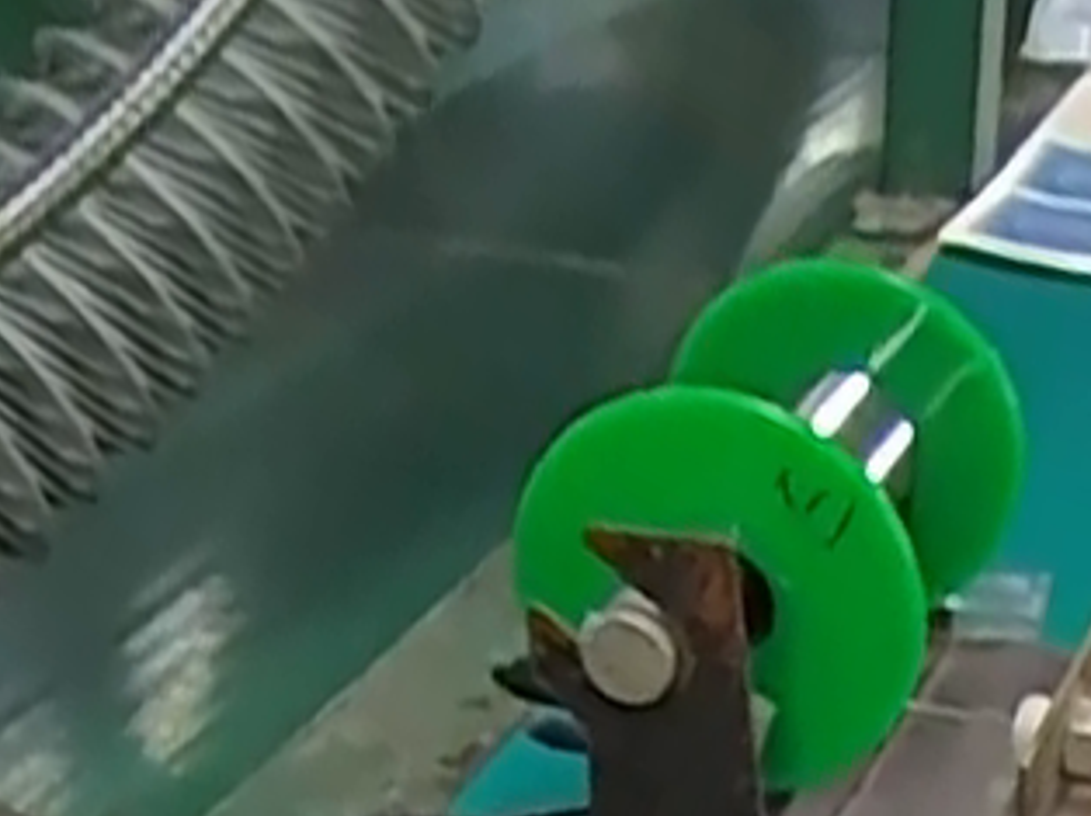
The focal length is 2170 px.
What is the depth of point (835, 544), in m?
0.345
